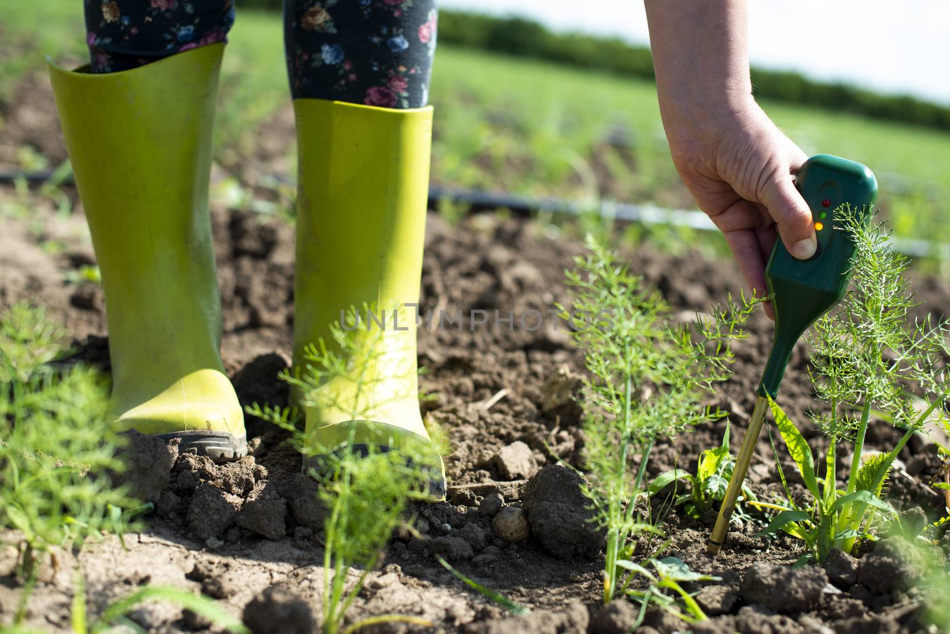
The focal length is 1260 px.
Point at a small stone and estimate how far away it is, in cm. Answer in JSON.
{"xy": [561, 513], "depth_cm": 93.9}
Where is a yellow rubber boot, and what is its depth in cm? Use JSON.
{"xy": [155, 244], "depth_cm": 105.3}
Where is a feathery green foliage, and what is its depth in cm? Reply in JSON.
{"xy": [637, 384], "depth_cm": 91.0}
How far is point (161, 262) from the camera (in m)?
1.06
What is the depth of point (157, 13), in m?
1.02
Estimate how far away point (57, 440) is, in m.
0.78
